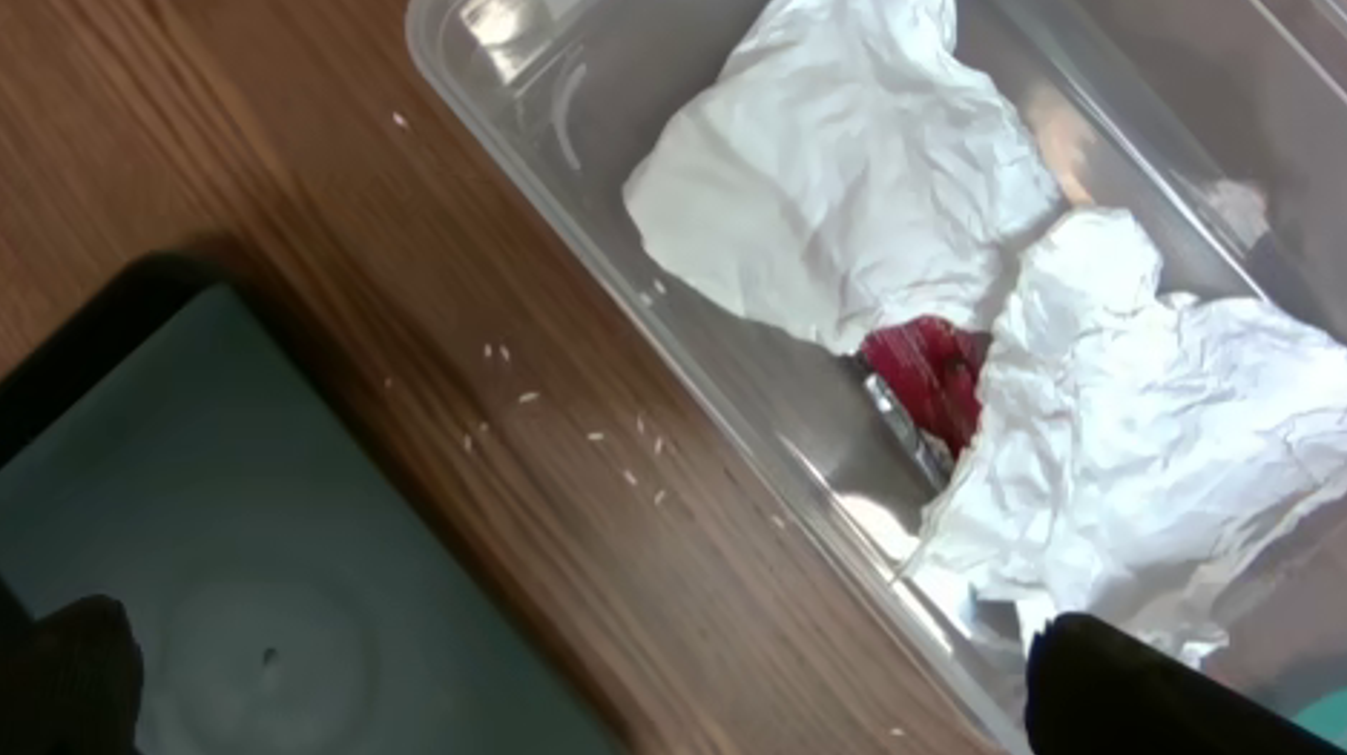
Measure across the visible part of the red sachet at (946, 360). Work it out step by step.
Real span: about 3.3 cm
Edge pixels: (902, 405), (973, 334)
Span in the image = sqrt((973 - 902)^2 + (405 - 334)^2) = 100 px
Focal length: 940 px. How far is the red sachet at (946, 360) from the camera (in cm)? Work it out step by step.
Distance = focal length * real span / span in the image = 940 * 3.3 / 100 = 31.0 cm
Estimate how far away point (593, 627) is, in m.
0.348
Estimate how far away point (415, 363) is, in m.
0.353
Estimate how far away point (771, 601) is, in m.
0.344
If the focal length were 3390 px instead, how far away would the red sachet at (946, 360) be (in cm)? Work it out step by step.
Distance = focal length * real span / span in the image = 3390 * 3.3 / 100 = 111.9 cm
